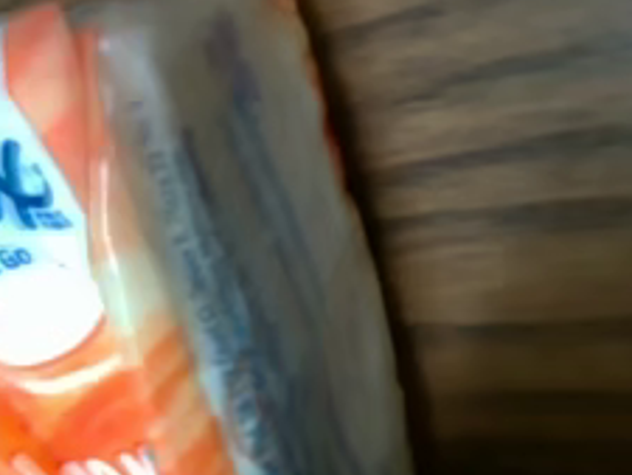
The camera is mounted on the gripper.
Can you tell how far the point at column 327, row 352 is from the camera?

Approximately 0.08 meters.

Can you tell how far the point at column 585, row 400 is from the camera?

Approximately 0.08 meters.

Can you tell how far the point at column 304, row 82 is from the camera?

Approximately 0.08 meters.

Can you tell how far the point at column 262, row 23 is from the camera?

Approximately 0.08 meters.

Can you tell how far the point at column 546, row 341 is from the camera?

Approximately 0.08 meters.

Can you tell how far the point at column 161, row 212 is from the camera?

Approximately 0.07 meters.

I want to know how far the point at column 49, row 155 is from the camera.

Approximately 0.07 meters.

